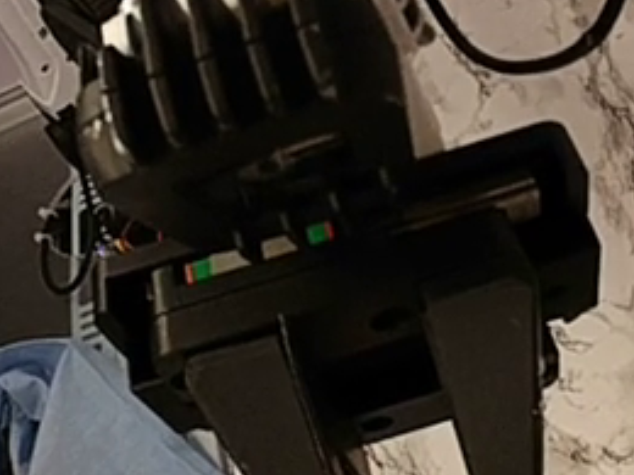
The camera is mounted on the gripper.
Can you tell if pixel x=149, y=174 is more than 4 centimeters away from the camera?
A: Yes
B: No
A: Yes
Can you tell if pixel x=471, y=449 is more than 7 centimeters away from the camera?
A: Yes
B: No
A: Yes
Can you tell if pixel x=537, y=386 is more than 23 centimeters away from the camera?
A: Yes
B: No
B: No
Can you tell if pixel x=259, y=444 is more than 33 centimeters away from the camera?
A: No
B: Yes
A: No
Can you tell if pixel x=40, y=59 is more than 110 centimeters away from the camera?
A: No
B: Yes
A: No
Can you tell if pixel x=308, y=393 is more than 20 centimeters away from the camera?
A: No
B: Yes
A: No
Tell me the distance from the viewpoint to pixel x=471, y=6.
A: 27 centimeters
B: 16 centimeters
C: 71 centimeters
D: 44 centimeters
C: 71 centimeters
